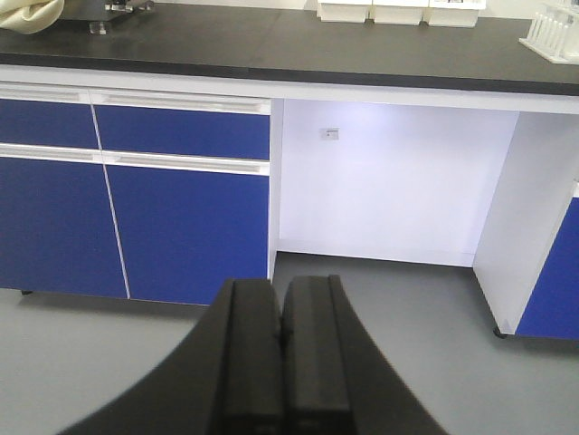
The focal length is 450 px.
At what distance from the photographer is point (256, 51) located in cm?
100.1

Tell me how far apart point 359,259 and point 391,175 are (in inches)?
12.30

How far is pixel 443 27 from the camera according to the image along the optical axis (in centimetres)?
129.3

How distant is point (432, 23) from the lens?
1308 millimetres

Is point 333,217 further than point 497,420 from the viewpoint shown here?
Yes

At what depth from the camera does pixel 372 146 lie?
4.321ft

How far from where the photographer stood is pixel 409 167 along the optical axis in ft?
4.38

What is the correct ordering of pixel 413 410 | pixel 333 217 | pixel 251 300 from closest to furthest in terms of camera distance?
pixel 413 410
pixel 251 300
pixel 333 217

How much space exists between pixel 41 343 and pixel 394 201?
1080 mm

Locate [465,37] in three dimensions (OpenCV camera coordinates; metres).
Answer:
(0.486, -0.414, 1.178)

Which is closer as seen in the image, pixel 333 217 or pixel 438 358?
pixel 438 358

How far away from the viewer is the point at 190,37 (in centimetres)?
109.3

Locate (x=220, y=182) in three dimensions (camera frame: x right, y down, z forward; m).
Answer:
(-0.140, -0.032, 1.047)

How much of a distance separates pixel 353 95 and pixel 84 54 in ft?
1.82

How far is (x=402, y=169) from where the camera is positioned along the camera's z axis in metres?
1.34

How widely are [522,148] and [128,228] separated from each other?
1.05 meters

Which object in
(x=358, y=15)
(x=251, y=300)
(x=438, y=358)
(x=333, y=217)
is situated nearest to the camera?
(x=251, y=300)

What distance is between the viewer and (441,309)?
129.0 centimetres

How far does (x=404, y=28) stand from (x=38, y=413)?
1340 millimetres

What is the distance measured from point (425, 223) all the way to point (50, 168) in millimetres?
1081

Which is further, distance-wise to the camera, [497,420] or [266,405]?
[497,420]

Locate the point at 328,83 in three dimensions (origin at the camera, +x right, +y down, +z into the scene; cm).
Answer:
(9.7, -22.2, 88.4)

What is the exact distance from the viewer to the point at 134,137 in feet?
3.32
